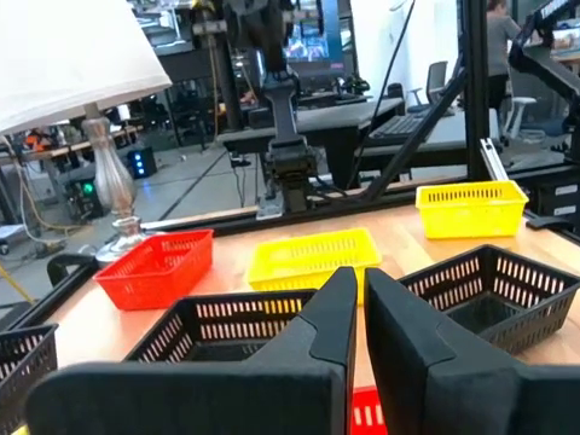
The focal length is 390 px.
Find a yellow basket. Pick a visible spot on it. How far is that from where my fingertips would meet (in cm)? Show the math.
Where the fingertips would meet: at (357, 290), depth ~ 11.0 cm
Yellow basket: at (467, 209), depth ~ 56.2 cm
Forward = object depth - fingertip depth = 56.2 - 11.0 = 45.2 cm
Right of the fingertips ~ 20.0 cm
Down from the fingertips ~ -3.6 cm
Distance = sqrt(forward**2 + right**2 + down**2) = sqrt(45.2**2 + 20.0**2 + (-3.6)**2) = 49.6 cm
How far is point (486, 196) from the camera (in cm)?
65.2
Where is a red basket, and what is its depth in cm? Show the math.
Position in the image: (152, 277)
Edge pixels: (114, 303), (211, 235)
Size in the image = sqrt((211 - 114)**2 + (303 - 235)**2) = 118 px
Physical size ~ 16.0 cm
Distance = focal length * physical size / size in the image = 390 * 16.0 / 118 = 52.9 cm
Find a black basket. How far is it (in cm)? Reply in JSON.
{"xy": [502, 294], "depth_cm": 41.3}
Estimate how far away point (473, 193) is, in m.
0.654
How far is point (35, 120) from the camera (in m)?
0.484
